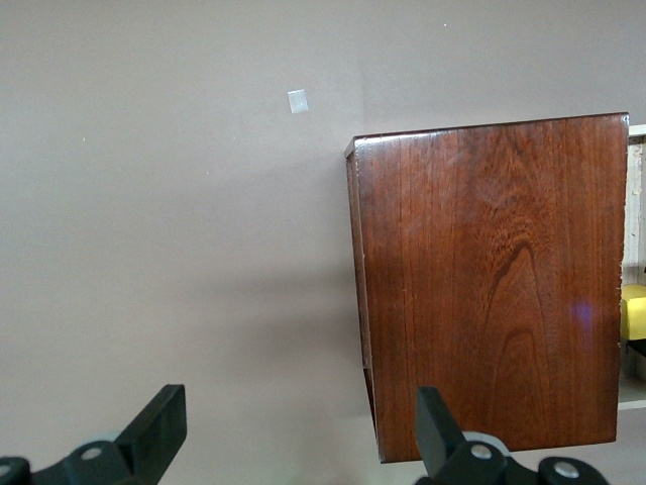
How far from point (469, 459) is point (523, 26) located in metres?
0.614

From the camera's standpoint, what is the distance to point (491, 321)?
39.2cm

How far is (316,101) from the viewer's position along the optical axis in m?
0.552

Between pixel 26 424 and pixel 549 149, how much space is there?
0.841 metres

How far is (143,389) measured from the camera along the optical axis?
2.051 feet

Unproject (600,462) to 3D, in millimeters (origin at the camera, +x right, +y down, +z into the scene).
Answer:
(465, 365, 659)

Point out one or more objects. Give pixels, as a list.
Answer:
- block (632,311)

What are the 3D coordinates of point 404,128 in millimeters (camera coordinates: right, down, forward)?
(112, -169, 561)

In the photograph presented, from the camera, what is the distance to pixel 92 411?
2.071 feet

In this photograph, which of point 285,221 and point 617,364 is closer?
point 617,364

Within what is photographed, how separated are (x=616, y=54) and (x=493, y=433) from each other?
0.538m

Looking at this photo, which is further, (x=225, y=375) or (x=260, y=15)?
(x=225, y=375)

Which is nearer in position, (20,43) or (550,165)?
(550,165)

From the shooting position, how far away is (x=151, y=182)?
56.9 centimetres

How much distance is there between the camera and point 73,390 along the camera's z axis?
2.050ft

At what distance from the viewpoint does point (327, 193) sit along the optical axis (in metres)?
0.575

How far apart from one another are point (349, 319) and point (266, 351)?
140 millimetres

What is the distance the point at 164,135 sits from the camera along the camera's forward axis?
1.830ft
